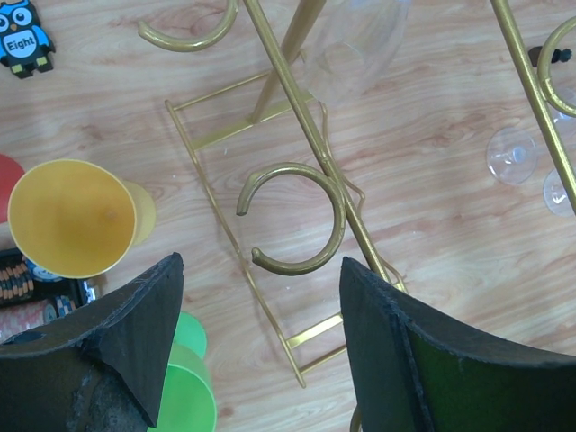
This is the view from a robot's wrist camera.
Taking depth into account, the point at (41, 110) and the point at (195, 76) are 0.168 metres apart.
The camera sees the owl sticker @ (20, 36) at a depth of 0.374 metres.
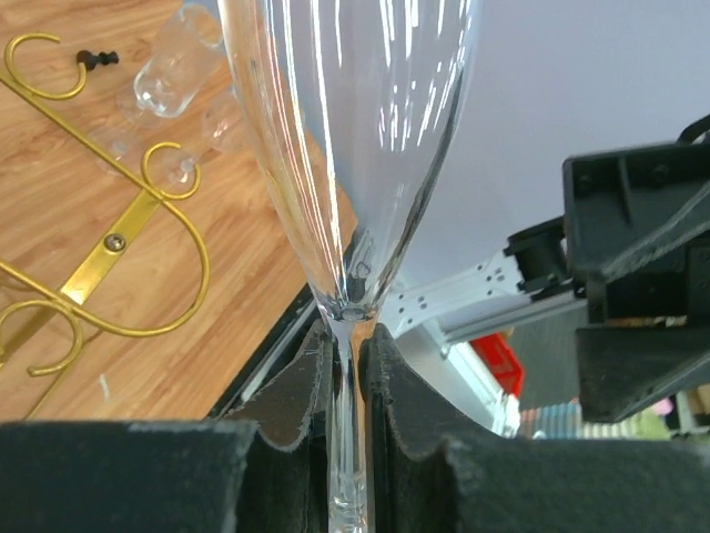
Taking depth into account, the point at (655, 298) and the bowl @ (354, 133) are 0.219 metres apart.
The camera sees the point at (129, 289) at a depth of 0.577 metres.
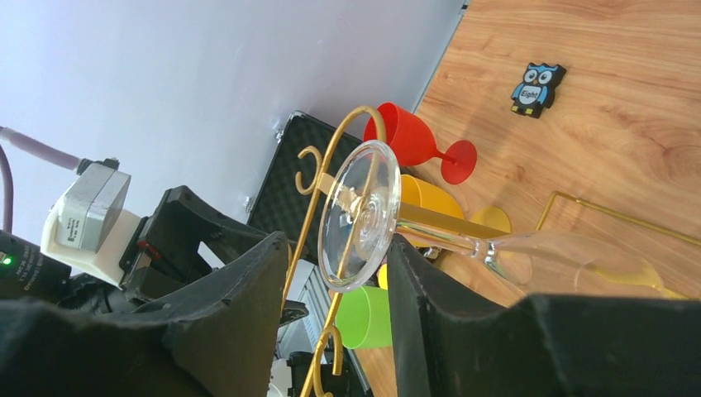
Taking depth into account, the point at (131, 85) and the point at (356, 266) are 0.623 metres apart.
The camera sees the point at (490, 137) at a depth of 0.543 metres.
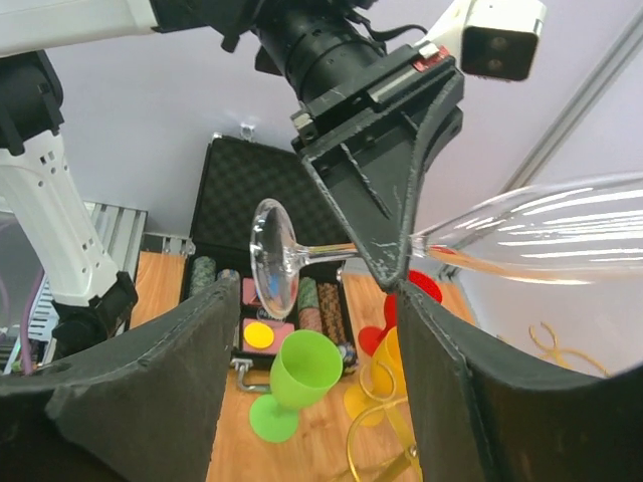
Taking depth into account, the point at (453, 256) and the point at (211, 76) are 0.581 metres apart.
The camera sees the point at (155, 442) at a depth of 0.085 metres.
